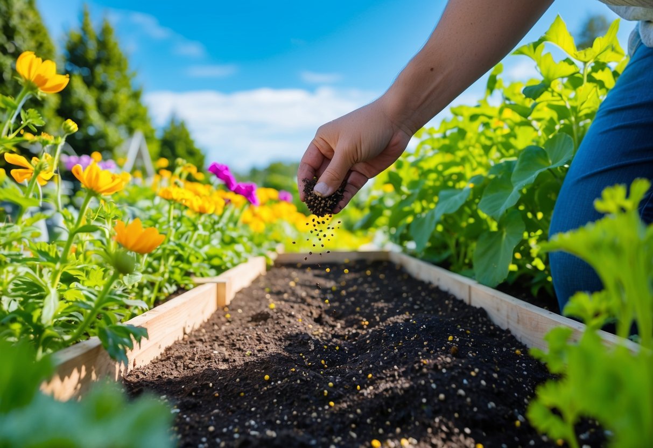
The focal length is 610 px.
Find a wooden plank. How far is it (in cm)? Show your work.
Position in the image: (160, 338)
Edge pixels: (43, 390), (216, 296)
Apparent size = √((216 - 43)² + (390 - 296)²) = 197 px
Physical size ≈ 28.0 cm
Distance = focal length × physical size / apparent size = 610 × 28.0 / 197 = 86.7 cm
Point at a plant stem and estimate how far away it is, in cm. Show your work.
Position in the image: (70, 239)
Edge pixels: (52, 287), (90, 190)
Apparent size = √((90 - 52)² + (287 - 190)²) = 104 px
Physical size ≈ 12.1 cm
Distance = focal length × physical size / apparent size = 610 × 12.1 / 104 = 71.0 cm
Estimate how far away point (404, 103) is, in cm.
92.6
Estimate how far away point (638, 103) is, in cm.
98.2
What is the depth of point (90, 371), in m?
0.743
